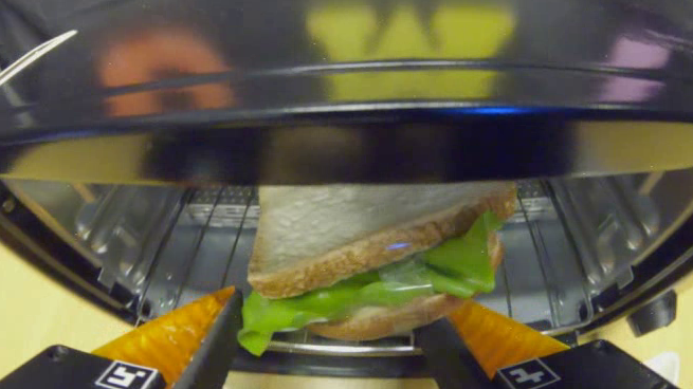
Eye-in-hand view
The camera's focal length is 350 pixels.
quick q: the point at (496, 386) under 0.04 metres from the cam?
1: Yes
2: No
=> 2: No
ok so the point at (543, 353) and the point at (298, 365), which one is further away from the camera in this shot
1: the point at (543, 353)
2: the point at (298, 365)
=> 2: the point at (298, 365)
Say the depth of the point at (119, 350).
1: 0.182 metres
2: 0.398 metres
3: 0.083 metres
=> 3: 0.083 metres
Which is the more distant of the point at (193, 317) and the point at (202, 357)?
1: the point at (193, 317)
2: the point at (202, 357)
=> 1: the point at (193, 317)
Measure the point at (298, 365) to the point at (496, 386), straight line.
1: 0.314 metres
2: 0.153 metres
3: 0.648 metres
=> 2: 0.153 metres
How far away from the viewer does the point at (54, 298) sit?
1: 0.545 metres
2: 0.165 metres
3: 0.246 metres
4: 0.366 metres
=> 3: 0.246 metres
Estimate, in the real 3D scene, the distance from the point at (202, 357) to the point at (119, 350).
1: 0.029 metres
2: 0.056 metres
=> 1: 0.029 metres
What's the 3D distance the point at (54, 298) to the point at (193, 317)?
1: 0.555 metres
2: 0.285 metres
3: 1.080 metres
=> 2: 0.285 metres
